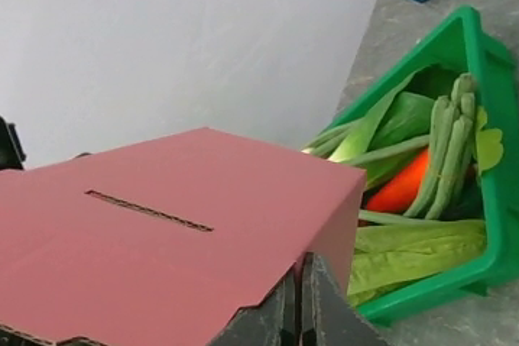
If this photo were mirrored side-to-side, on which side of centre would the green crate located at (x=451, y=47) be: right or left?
left
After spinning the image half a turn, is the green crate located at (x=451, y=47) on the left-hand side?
yes
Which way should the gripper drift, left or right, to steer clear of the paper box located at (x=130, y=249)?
right
